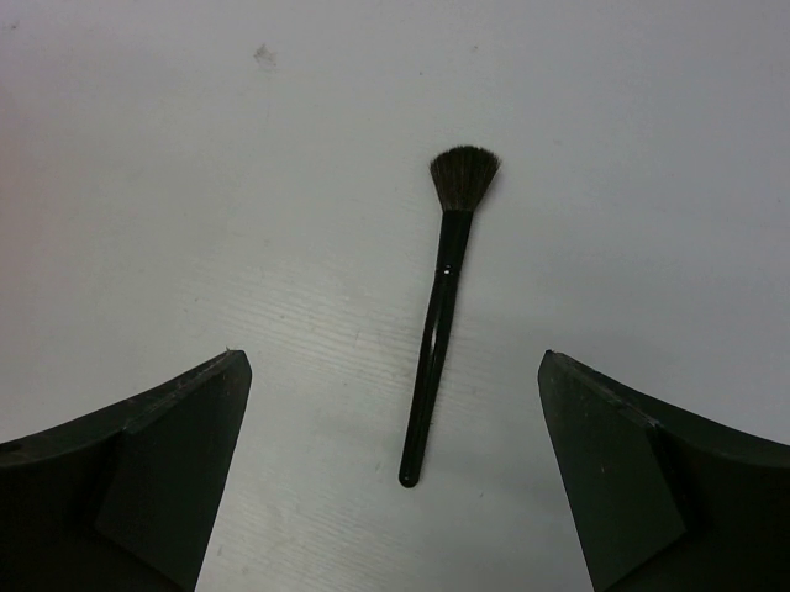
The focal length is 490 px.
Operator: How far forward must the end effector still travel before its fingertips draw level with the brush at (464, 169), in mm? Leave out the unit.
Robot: 155
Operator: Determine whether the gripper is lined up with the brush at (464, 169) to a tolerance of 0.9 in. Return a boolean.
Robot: false
